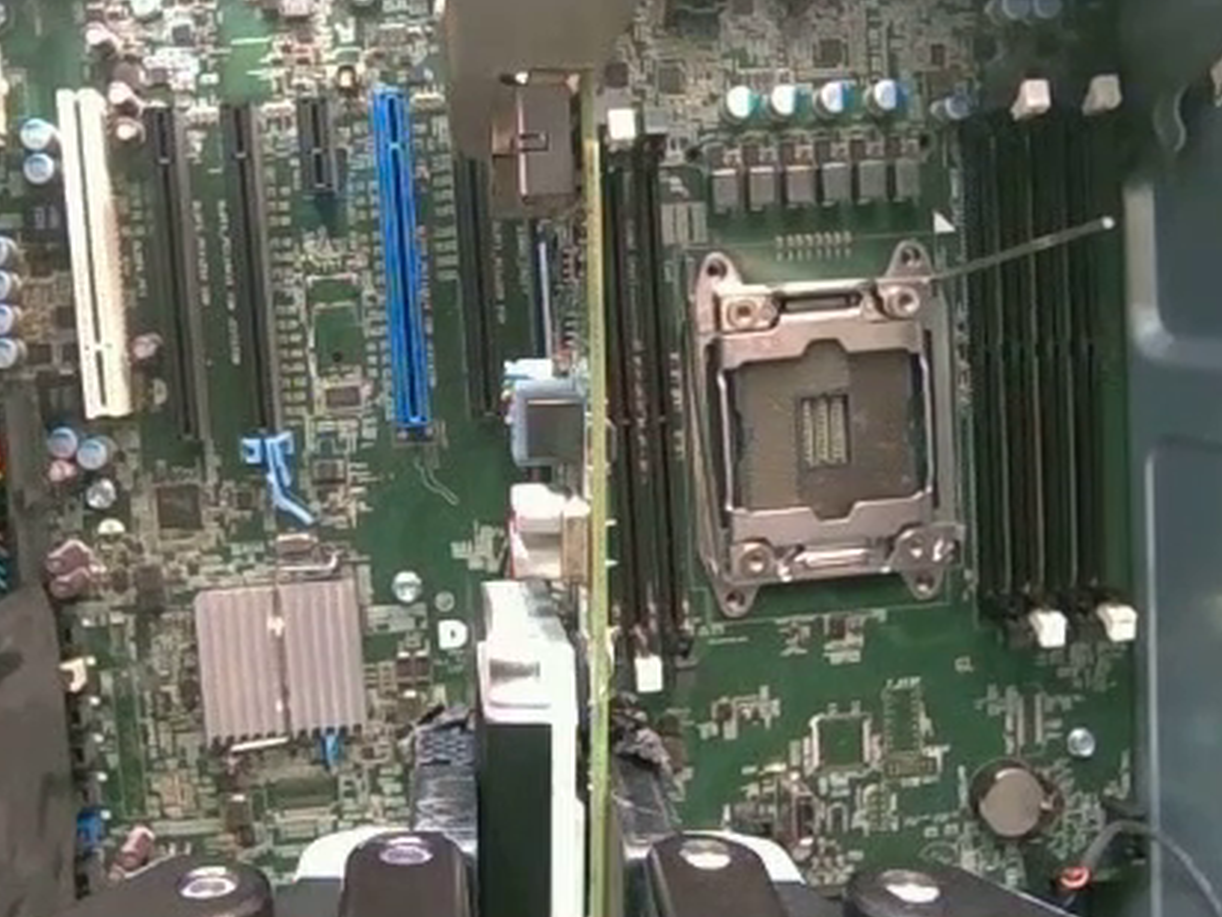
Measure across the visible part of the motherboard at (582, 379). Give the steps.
Real size: about 30.5 cm
Edges: (43, 408), (1118, 351)
Size in pixels = sqrt((1118 - 43)^2 + (408 - 351)^2) = 1077 px
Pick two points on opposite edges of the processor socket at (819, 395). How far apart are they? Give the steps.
Real size: about 8.3 cm
Edges: (813, 283), (829, 576)
Size in pixels = sqrt((829 - 813)^2 + (576 - 283)^2) = 293 px
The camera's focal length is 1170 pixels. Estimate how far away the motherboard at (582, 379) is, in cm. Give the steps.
Distance = focal length * real size / size in pixels = 1170 * 30.5 / 1077 = 33.1 cm
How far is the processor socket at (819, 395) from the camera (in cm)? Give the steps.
Distance = focal length * real size / size in pixels = 1170 * 8.3 / 293 = 33.1 cm
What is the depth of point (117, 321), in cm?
31.2
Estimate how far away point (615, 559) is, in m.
0.329
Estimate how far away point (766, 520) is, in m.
0.330
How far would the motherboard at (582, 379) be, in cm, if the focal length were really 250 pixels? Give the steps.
Distance = focal length * real size / size in pixels = 250 * 30.5 / 1077 = 7.1 cm
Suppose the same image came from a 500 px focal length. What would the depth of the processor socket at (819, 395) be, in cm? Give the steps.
Distance = focal length * real size / size in pixels = 500 * 8.3 / 293 = 14.2 cm
